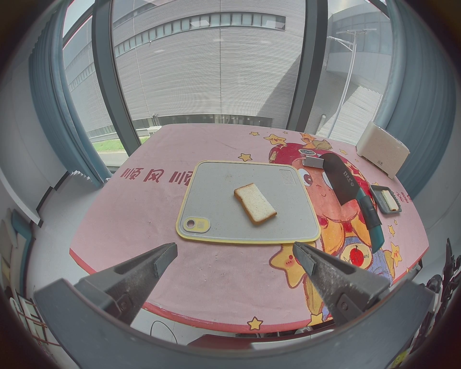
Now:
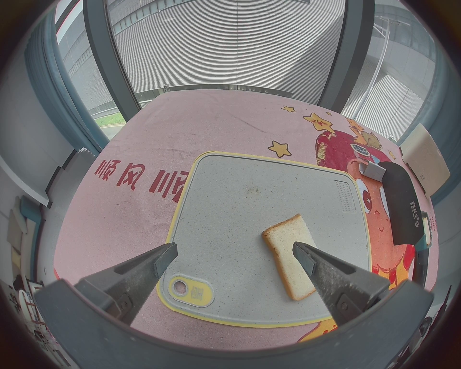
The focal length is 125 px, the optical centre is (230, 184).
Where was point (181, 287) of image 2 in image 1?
[191, 223]
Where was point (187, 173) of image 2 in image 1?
[192, 171]
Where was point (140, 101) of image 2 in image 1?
[136, 129]
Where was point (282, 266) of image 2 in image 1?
[245, 204]
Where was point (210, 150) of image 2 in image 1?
[204, 159]
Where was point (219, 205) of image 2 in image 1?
[211, 184]
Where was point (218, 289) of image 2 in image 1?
[212, 221]
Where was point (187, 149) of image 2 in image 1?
[190, 160]
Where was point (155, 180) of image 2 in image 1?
[172, 176]
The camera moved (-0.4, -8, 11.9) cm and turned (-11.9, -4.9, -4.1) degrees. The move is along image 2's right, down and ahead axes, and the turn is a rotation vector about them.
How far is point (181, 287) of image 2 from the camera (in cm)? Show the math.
In image 1: (191, 223)
Lens distortion: too large to triangulate
Estimated depth ~ 9.4 cm
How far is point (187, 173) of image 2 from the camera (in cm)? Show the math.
In image 1: (192, 171)
Lens distortion: small
Without the rotation = (192, 171) rotated by (11.9, 4.9, 4.1) degrees = (204, 142)
Shift in y = 142 - 173 = -31 px
Pixels from centre = 142 - 184 = -42 px
Depth = (focal length * move down - pixels from centre * move ahead) / shift = (125 * (-8) - (-42) * 11.9) / (-31) = (-1000 - (-499.8)) / (-31) = -500.2 / (-31) = 16.1 cm
